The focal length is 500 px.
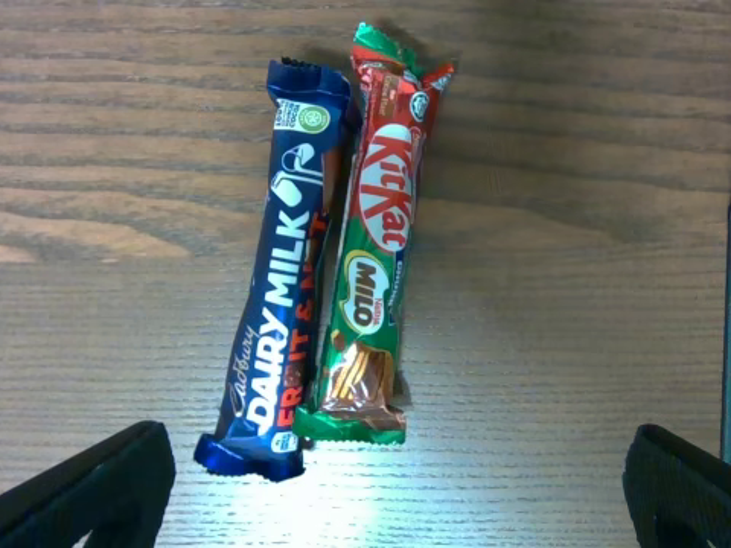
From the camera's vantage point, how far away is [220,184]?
0.627 feet

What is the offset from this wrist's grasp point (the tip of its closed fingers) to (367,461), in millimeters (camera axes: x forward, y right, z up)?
(94, -3, -38)

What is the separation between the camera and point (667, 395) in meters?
0.18

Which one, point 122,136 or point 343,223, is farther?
point 122,136

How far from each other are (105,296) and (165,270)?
0.03 metres

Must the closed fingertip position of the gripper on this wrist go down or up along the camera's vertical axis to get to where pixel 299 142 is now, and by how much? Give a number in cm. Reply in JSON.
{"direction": "up", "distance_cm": 7.6}

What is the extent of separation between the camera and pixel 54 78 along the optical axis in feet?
0.64

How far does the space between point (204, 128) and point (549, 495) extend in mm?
192

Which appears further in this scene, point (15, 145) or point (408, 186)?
point (15, 145)

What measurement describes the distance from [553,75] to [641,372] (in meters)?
0.12

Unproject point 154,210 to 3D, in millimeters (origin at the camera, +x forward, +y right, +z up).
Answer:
(193, -80, 24)

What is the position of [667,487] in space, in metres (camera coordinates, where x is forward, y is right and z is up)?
(0.077, 0.049, -0.035)

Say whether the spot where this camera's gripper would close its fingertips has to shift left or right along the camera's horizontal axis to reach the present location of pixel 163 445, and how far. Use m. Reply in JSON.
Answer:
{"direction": "left", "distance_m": 0.043}

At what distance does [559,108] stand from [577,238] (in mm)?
49

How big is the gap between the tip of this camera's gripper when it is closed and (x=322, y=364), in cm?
7.3

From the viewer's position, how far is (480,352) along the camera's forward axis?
0.18m

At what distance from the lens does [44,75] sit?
196 mm

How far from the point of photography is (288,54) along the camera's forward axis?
0.620 ft

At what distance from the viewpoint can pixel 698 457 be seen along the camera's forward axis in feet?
0.24

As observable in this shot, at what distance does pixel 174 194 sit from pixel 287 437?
3.96 inches

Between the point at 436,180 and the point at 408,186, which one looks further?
the point at 436,180

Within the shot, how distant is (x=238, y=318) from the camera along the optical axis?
192mm

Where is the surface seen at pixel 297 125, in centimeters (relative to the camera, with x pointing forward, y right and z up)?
(16.0, -2.1, 4.8)

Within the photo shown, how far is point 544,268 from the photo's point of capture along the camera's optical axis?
0.600 ft

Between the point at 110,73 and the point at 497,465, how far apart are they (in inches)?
8.30
